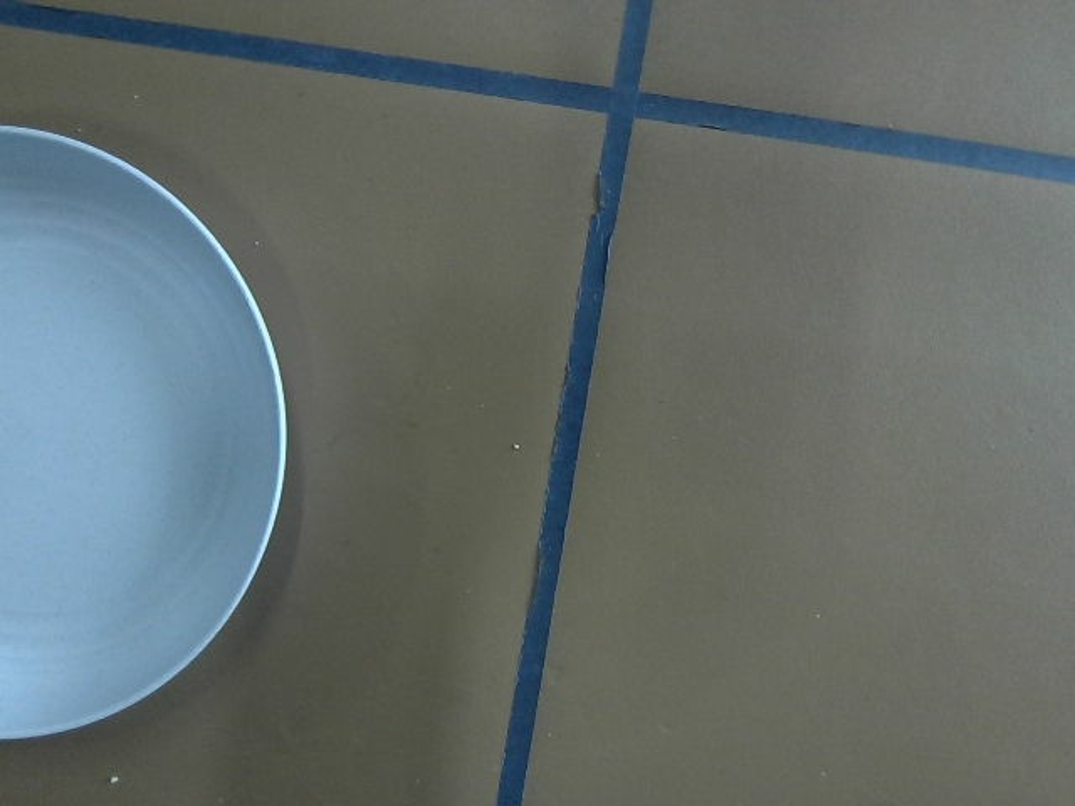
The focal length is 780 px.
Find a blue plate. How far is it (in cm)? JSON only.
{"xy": [143, 437], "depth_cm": 30.6}
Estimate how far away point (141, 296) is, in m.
0.304
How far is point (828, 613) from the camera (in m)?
0.310
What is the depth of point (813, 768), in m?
0.311
